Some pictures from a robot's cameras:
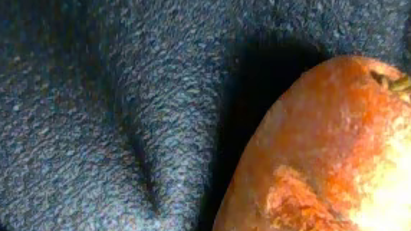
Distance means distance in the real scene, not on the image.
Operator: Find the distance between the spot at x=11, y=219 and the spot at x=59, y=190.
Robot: 1.3 centimeters
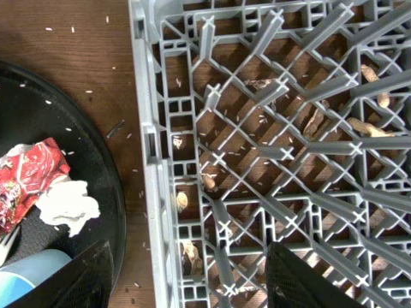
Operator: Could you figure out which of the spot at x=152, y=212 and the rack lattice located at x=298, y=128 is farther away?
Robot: the rack lattice located at x=298, y=128
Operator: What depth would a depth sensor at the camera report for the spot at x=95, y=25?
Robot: 30.1 centimeters
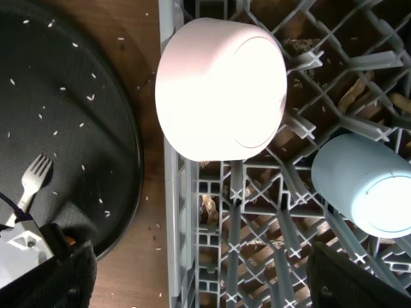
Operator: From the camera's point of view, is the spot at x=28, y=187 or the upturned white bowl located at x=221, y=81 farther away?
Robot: the spot at x=28, y=187
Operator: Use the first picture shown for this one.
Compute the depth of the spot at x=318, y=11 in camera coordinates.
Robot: 8.3 centimeters
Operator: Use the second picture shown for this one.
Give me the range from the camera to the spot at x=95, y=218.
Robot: 30.3 centimeters
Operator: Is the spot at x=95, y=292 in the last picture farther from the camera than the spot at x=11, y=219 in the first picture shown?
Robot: yep
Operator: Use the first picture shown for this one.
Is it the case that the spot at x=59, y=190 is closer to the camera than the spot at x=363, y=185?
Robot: nope
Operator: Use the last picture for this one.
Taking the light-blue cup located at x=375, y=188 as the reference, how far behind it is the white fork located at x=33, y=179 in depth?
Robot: 14.7 centimeters
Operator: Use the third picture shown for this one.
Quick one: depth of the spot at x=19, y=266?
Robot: 25.1 centimeters
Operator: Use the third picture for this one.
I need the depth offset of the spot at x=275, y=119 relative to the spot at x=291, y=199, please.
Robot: -7.7 centimeters
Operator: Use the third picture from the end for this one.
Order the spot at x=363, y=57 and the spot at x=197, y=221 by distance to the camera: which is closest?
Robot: the spot at x=363, y=57
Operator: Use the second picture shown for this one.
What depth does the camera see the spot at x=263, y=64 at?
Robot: 30.7 centimeters
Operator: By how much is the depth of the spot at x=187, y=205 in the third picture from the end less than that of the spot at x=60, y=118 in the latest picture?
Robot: 22.3 centimeters
